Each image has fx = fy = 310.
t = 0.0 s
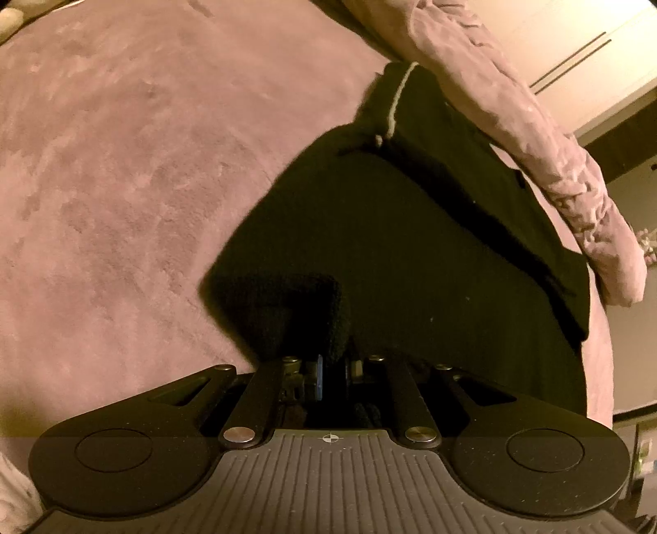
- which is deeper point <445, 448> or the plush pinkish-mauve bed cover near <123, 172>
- The plush pinkish-mauve bed cover near <123, 172>
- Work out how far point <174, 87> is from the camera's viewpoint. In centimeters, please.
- Around 19.4cm
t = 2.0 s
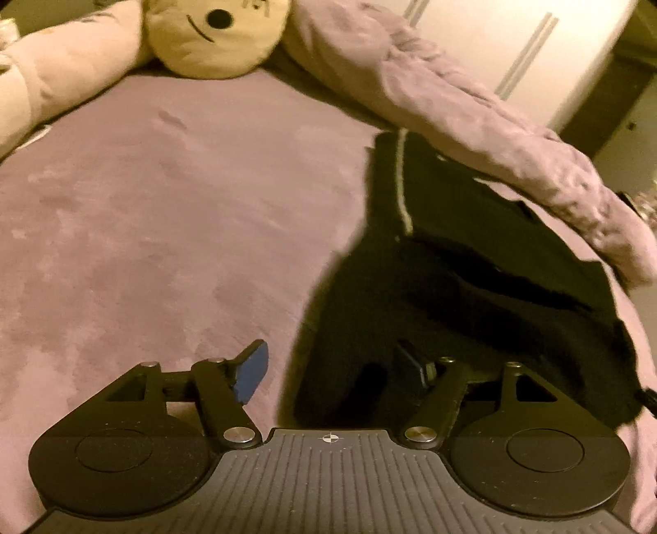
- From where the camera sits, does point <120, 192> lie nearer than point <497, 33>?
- Yes
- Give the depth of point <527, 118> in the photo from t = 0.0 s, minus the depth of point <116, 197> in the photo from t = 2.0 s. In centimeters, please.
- 27.1cm
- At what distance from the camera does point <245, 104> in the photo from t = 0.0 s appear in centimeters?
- Around 22.7cm
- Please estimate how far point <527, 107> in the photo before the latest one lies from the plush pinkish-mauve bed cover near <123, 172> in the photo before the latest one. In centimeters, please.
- Around 69.8cm
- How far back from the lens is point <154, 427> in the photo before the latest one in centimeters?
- Around 5.6cm
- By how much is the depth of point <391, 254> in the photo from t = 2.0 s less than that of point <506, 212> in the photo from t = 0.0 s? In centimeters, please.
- 10.8cm
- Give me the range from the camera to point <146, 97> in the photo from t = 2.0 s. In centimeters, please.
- Around 31.7cm
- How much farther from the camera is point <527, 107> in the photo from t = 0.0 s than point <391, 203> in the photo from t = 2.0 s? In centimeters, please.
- 17.5cm
